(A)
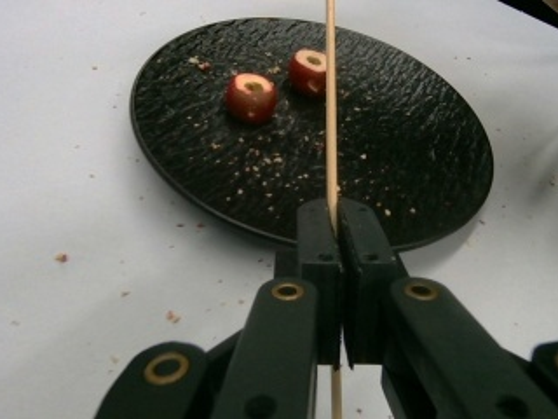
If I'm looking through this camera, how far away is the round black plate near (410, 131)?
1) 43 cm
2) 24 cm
2) 24 cm
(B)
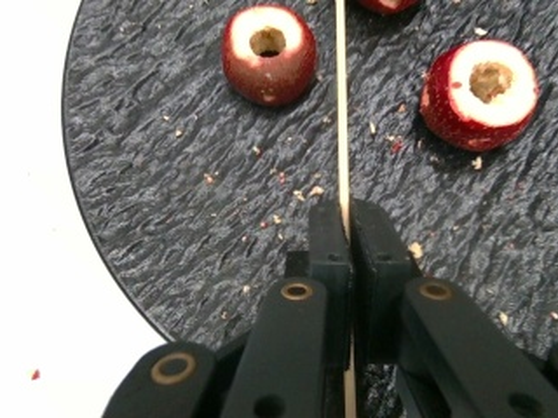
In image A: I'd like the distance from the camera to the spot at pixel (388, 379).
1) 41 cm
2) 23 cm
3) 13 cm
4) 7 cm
4) 7 cm
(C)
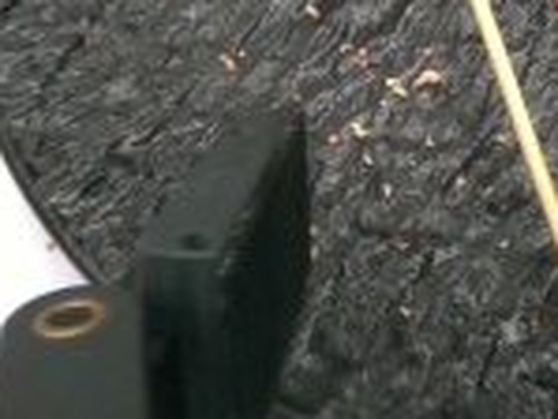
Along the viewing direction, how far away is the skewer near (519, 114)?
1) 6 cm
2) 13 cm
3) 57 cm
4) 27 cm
2) 13 cm
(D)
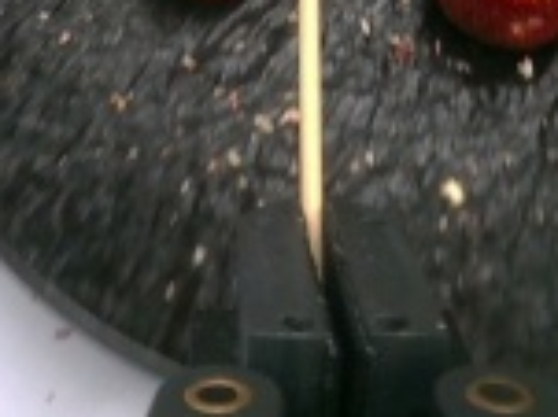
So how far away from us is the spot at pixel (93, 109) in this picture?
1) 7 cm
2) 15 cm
2) 15 cm
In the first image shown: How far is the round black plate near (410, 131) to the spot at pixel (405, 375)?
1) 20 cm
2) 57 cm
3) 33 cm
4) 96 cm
1) 20 cm
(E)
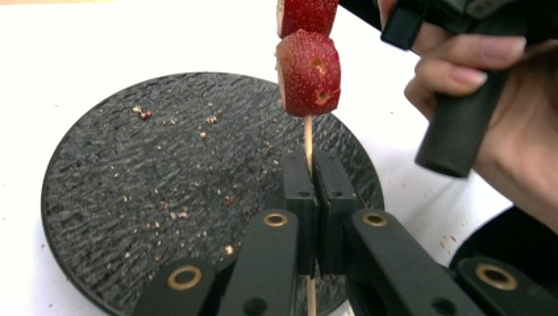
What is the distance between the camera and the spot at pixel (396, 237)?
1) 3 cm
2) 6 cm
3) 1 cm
2) 6 cm
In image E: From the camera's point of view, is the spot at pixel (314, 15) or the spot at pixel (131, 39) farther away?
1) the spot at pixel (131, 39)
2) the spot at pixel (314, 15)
1) the spot at pixel (131, 39)
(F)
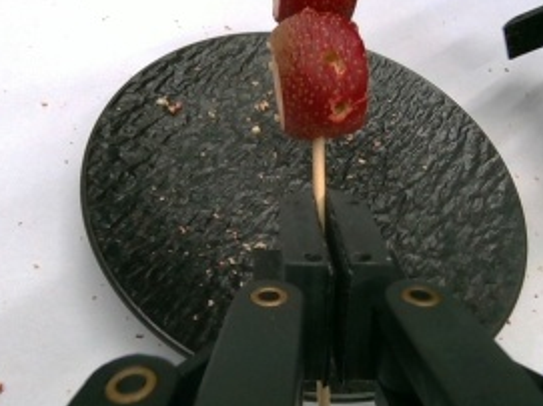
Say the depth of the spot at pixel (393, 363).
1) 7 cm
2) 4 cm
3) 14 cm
1) 7 cm
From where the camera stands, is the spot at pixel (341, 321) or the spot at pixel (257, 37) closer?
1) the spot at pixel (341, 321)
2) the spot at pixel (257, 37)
1) the spot at pixel (341, 321)
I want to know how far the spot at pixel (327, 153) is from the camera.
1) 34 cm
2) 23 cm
2) 23 cm
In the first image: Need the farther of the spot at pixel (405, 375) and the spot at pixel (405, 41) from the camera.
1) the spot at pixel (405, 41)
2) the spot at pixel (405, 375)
1) the spot at pixel (405, 41)
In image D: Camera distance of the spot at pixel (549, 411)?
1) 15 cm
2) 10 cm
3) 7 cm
3) 7 cm
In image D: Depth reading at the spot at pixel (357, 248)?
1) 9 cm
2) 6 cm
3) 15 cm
1) 9 cm
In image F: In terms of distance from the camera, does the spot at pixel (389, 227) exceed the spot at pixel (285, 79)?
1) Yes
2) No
1) Yes
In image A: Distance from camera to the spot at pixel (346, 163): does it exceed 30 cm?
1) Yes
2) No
2) No
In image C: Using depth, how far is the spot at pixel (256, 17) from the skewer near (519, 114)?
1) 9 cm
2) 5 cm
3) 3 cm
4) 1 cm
2) 5 cm
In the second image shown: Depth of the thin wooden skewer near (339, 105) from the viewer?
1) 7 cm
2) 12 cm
2) 12 cm
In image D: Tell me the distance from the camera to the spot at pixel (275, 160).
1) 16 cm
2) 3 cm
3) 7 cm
1) 16 cm
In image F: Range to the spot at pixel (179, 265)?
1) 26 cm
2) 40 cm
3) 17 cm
3) 17 cm
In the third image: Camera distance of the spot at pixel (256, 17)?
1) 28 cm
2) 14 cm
2) 14 cm
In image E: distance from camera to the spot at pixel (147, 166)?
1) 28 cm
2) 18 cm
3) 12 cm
2) 18 cm
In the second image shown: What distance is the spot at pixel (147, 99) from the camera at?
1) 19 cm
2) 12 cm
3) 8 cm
2) 12 cm
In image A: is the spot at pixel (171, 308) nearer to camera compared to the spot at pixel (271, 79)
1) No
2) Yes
2) Yes
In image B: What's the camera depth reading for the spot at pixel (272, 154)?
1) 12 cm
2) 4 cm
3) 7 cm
1) 12 cm
